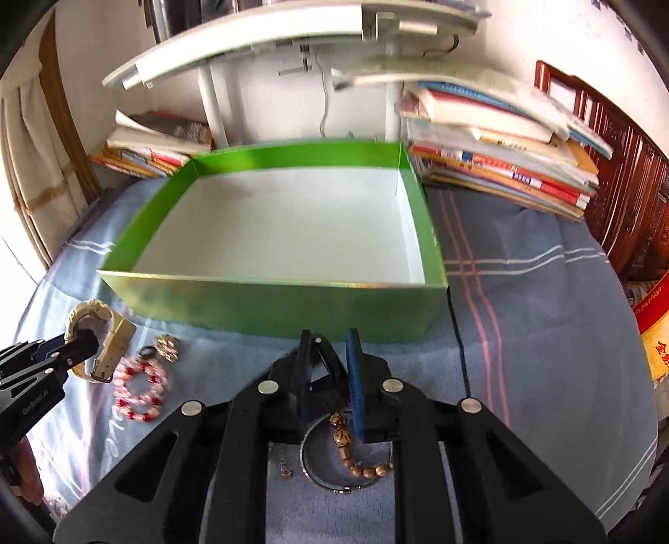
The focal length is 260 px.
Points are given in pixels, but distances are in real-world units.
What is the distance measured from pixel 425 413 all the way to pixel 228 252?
252 mm

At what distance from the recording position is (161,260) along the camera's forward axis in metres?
0.236

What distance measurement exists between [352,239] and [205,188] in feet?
0.721

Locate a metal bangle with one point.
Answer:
(321, 477)

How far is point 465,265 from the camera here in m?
0.234

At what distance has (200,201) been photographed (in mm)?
315

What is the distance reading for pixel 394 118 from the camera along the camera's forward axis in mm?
386

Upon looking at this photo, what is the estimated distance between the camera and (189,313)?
0.605 ft

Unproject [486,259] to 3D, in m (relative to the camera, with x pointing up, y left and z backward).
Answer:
(0.013, -0.163, -0.234)

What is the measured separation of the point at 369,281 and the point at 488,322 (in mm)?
111

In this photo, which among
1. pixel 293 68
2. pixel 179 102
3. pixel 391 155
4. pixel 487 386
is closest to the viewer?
pixel 487 386

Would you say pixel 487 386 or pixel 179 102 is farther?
pixel 179 102

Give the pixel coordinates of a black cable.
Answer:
(460, 347)

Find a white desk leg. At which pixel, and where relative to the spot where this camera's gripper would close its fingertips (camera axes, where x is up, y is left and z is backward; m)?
[208, 101], offset (0.364, 0.234, -0.243)

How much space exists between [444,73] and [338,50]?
28.1 centimetres

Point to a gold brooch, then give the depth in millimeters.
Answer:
(167, 346), 181 millimeters

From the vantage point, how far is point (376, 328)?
16.9 centimetres

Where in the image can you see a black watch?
[323, 355]

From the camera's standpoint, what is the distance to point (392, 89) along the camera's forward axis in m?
0.345

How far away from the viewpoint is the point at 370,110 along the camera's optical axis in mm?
445

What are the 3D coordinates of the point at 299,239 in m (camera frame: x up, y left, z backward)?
(0.034, 0.033, -0.269)

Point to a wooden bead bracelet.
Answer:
(346, 457)

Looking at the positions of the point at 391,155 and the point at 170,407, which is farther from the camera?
the point at 391,155
